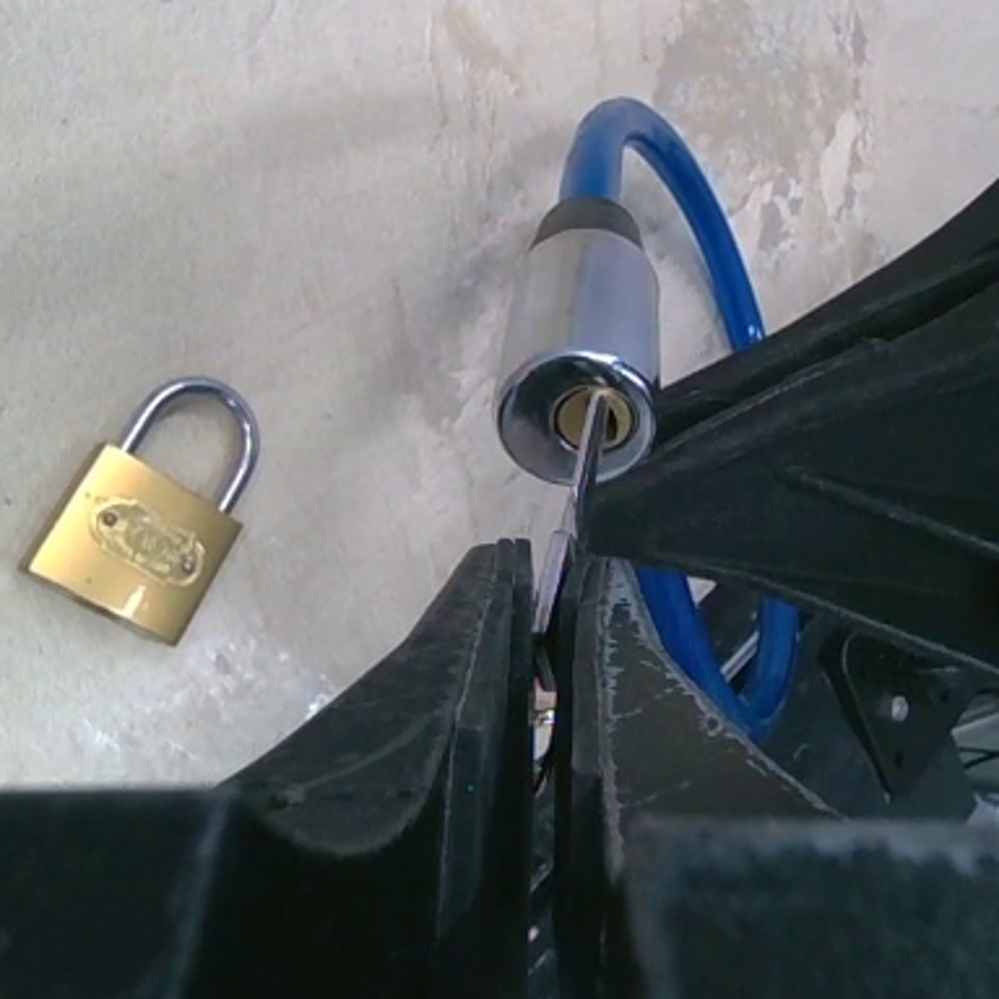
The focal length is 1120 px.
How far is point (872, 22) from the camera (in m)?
0.492
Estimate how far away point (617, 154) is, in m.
0.239
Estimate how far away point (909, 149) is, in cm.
50.2
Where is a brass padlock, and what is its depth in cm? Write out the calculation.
Pixel: (133, 545)
Endpoints: (99, 608), (225, 384)
Size in the image = sqrt((225 - 99)**2 + (608 - 384)**2) = 257 px
Physical size ~ 5.8 cm
Distance from the camera = focal length * physical size / size in the image = 1120 * 5.8 / 257 = 25.3 cm
